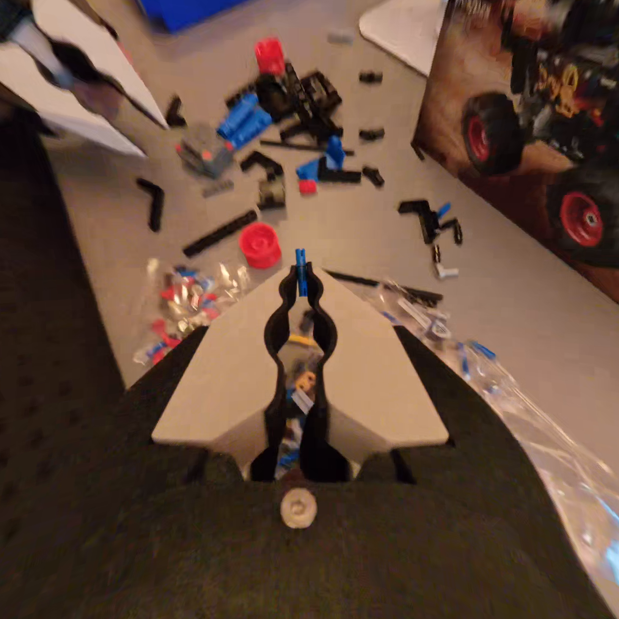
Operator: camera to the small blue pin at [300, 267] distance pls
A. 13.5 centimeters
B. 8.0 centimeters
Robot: A
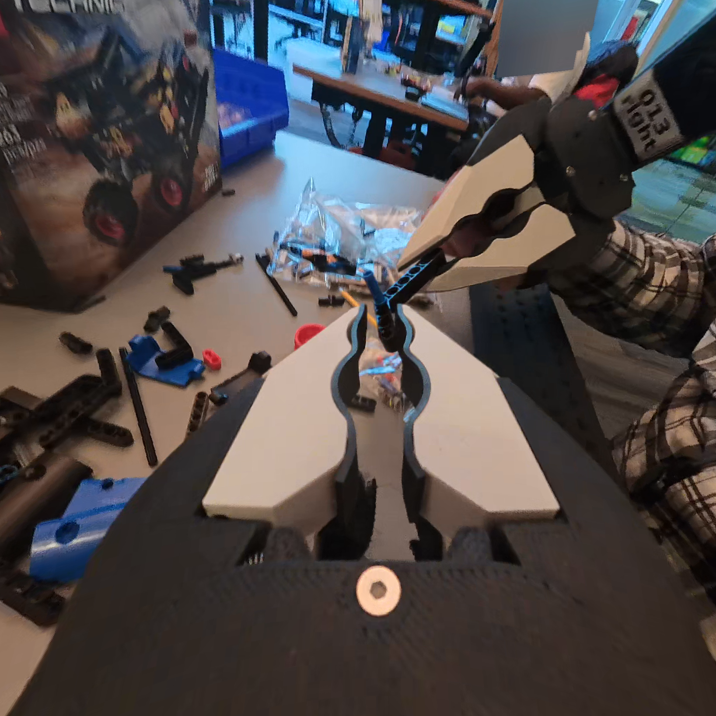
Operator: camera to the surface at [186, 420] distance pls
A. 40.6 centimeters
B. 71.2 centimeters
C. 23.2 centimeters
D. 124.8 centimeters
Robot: C
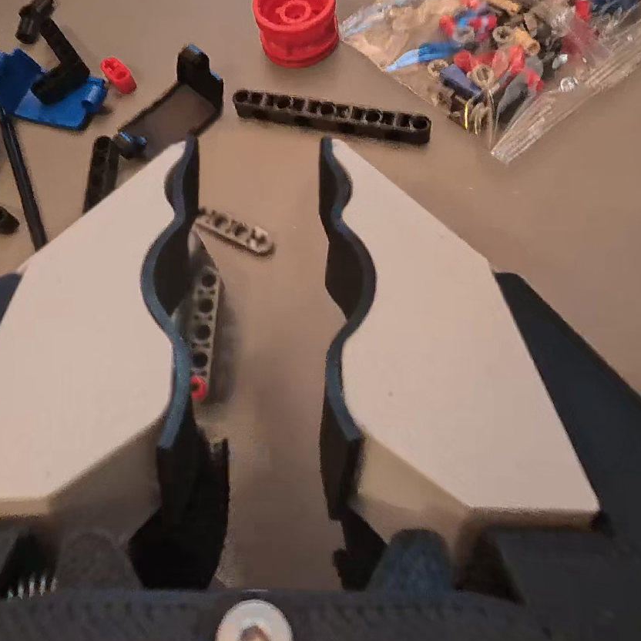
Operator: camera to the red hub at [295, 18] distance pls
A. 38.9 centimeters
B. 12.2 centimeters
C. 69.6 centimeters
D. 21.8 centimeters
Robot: D
